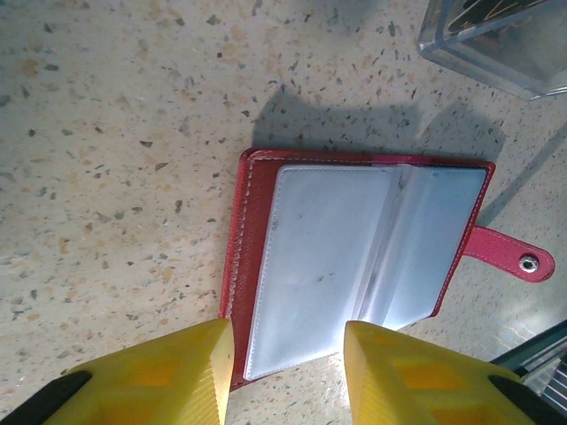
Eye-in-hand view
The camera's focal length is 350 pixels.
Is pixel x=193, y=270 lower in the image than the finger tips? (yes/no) no
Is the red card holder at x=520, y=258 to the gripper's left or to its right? right
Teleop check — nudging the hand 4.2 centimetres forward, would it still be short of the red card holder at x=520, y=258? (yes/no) yes
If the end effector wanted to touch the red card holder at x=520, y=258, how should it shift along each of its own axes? right by 13.6 centimetres; down by 4.3 centimetres; forward by 10.1 centimetres
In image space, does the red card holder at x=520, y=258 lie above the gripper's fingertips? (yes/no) yes
